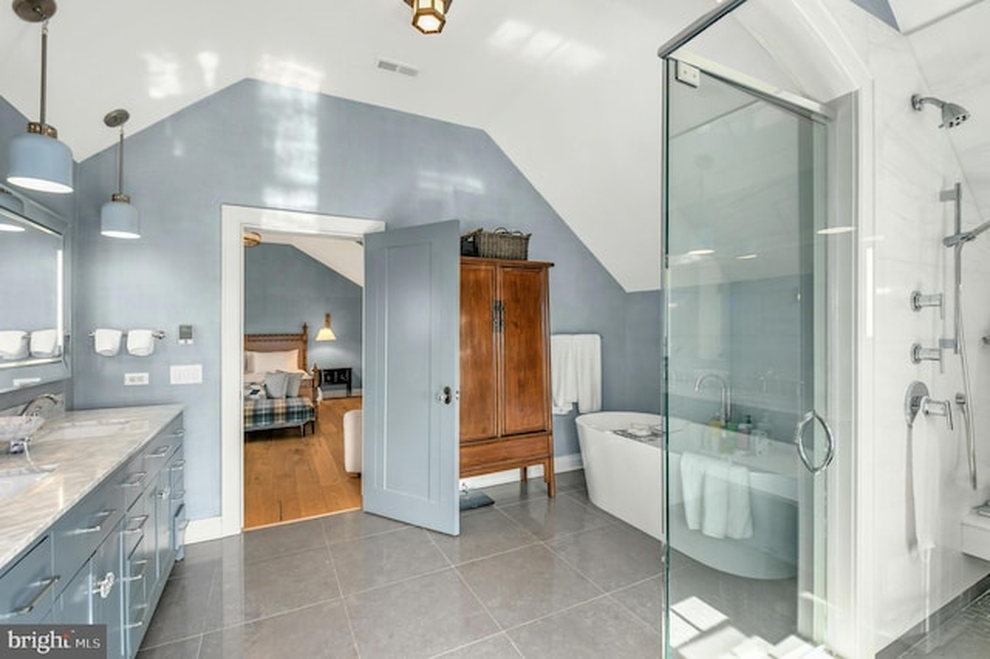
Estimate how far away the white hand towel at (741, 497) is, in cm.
177.1
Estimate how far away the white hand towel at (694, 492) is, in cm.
171.2
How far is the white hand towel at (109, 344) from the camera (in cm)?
268.8
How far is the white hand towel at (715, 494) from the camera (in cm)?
176.3
